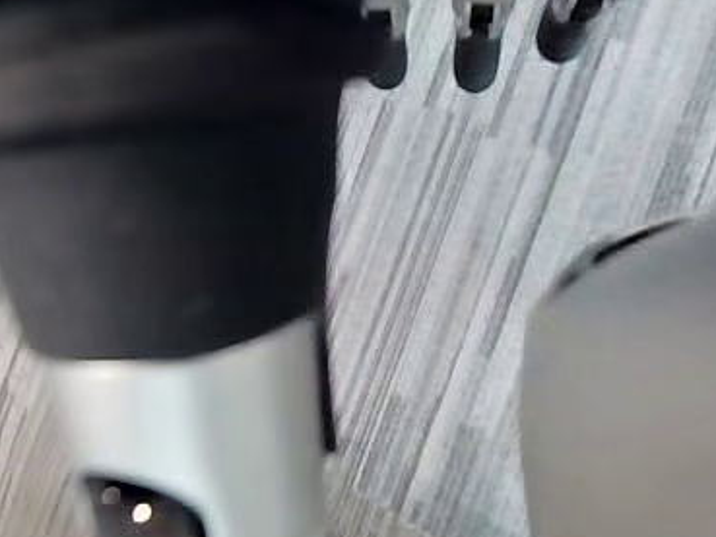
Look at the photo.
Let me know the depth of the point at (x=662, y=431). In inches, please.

3.2 in from the camera.

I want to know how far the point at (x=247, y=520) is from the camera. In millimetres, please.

The point at (x=247, y=520) sits about 69 mm away.

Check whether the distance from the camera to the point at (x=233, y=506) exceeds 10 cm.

no

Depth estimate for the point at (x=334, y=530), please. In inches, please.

About 24.3 in from the camera.

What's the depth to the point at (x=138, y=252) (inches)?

The point at (x=138, y=252) sits about 2.3 in away.

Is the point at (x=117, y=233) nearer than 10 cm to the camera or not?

yes

